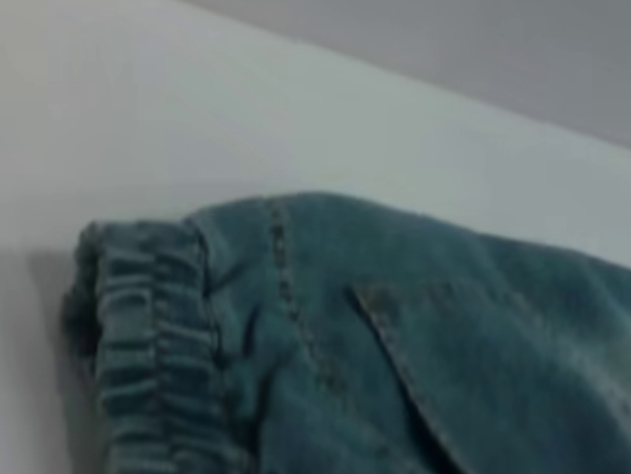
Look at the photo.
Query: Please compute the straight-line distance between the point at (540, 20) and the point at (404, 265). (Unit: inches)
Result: approx 6.9 inches
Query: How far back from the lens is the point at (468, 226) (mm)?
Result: Its depth is about 531 millimeters.
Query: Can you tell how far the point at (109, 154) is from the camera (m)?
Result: 0.410 meters, roughly.
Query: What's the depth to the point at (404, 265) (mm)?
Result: Depth: 464 millimeters.
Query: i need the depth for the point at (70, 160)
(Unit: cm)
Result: 39.5 centimeters or so.
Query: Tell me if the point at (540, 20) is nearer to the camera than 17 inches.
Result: nope
